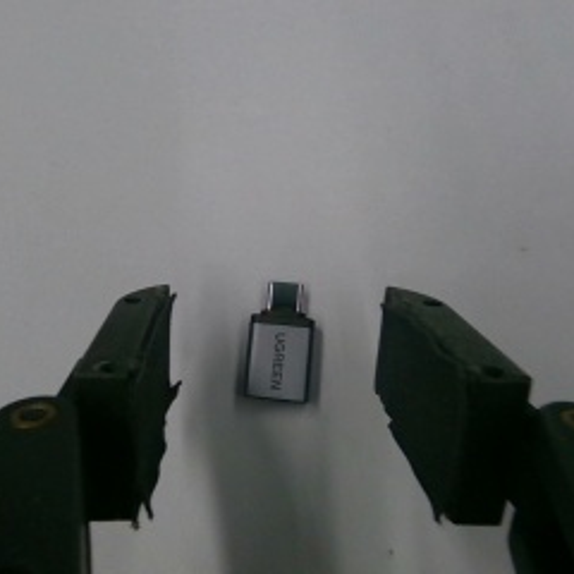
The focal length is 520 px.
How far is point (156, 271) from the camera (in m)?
0.128
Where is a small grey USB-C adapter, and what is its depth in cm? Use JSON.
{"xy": [278, 352], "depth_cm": 11.4}
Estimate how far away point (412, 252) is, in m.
0.122
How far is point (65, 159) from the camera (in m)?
0.139
